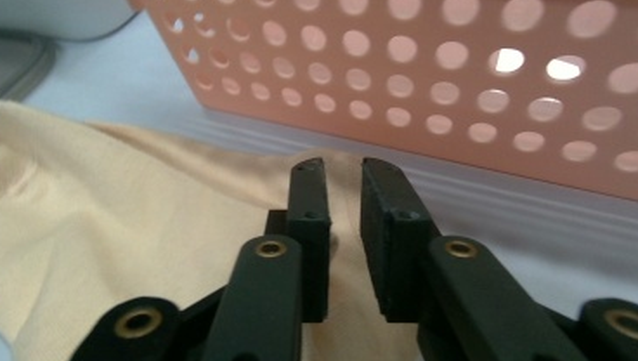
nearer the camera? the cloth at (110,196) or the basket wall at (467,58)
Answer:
the basket wall
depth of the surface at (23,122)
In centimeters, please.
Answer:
16.7 centimeters
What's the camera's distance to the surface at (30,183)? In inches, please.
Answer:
6.5 inches
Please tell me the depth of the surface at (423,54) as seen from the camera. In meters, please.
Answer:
0.116 meters
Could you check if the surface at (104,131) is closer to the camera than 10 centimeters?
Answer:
no
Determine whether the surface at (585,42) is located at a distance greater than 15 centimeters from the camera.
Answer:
no
